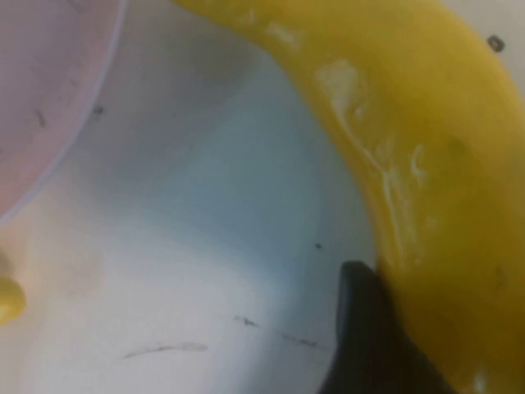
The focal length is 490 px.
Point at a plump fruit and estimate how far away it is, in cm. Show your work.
Pixel: (13, 299)
Edges: (12, 280), (12, 318)
Apparent size = 318 - 280 = 38 px
Actual size ≈ 1.0 cm
Depth = focal length · actual size / apparent size = 490 · 1.0 / 38 = 12.9 cm
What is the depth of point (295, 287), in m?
0.133
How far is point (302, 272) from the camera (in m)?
0.132
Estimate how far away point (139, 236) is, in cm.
13.2
